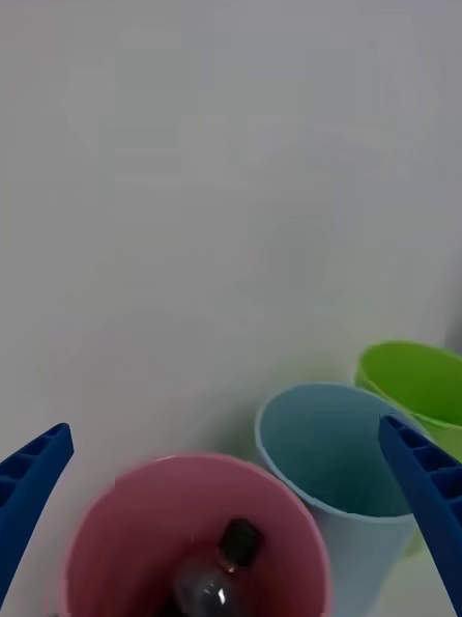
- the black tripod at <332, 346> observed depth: can't see any black tripod
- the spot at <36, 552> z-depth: 35.6 centimeters
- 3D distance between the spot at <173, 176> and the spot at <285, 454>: 31.5 centimeters
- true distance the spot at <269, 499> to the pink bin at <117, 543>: 12.1 centimeters
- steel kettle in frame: no
